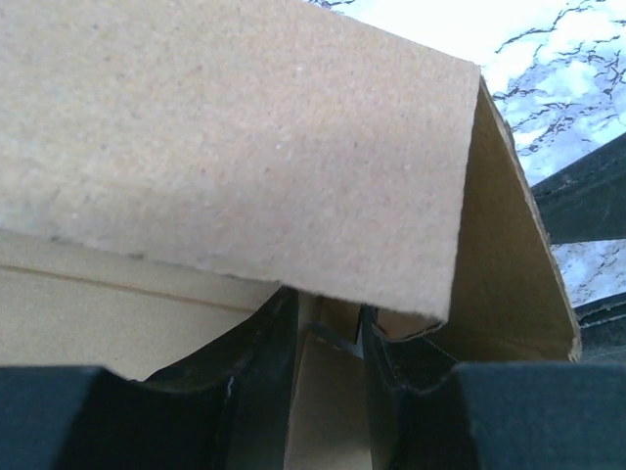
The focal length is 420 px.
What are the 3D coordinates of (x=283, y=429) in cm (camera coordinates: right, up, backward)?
(-0.8, -5.2, -11.4)

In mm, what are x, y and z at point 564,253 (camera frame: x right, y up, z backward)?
(112, -8, -179)

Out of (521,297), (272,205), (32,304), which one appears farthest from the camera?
(32,304)

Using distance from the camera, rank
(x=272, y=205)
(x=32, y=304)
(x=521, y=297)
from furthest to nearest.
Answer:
(x=32, y=304), (x=521, y=297), (x=272, y=205)

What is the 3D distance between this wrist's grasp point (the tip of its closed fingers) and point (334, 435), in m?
0.053

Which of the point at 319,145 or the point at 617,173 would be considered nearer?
the point at 319,145

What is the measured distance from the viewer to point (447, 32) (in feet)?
0.586

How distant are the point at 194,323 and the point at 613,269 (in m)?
0.183

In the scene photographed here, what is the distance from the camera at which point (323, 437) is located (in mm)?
153

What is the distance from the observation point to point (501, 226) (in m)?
0.078

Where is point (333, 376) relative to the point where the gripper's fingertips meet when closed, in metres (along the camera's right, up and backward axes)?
(0.002, -0.031, -0.005)

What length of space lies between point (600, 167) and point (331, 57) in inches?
2.59

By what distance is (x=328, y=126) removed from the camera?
58 millimetres

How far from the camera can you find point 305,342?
153 mm

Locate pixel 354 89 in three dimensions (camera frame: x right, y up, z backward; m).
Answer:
(0.006, 0.021, -0.061)

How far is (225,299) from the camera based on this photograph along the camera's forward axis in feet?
0.505

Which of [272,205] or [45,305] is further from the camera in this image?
[45,305]

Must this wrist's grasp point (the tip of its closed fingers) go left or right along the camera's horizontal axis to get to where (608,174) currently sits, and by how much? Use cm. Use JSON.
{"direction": "right", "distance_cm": 5.8}

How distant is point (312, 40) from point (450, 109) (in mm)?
23

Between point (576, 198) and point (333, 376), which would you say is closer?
point (576, 198)

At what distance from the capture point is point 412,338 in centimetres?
9.4

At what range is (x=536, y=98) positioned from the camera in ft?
0.604

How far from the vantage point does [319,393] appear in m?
0.153

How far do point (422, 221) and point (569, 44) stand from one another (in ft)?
0.639

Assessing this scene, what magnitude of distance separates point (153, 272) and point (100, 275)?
1.6 cm

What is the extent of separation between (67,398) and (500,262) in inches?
2.94

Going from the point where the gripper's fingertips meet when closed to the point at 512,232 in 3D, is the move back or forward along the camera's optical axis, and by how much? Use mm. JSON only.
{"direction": "back", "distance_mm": 72}
